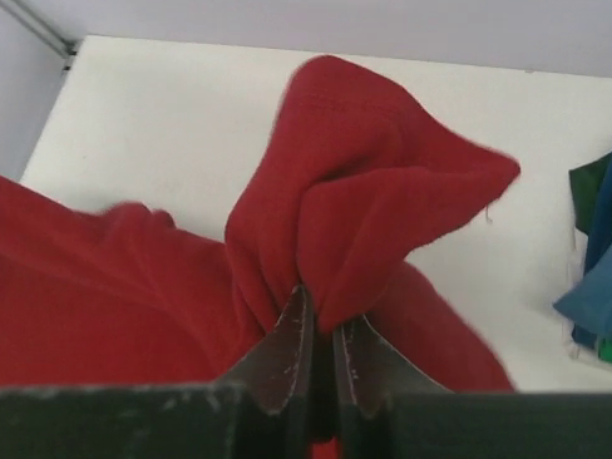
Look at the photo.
1. In terms of distance from the camera, does point (516, 186) exceed point (58, 95)? (Y/N)
N
2. What depth does the camera see point (252, 64) at, in centimeters? No need to be exact. Don't use digits.
seventy-three centimetres
3. How far does point (95, 6) lie from the point of view of this shot, in centimeters? No need to be exact. Don't use digits.
seventy-five centimetres
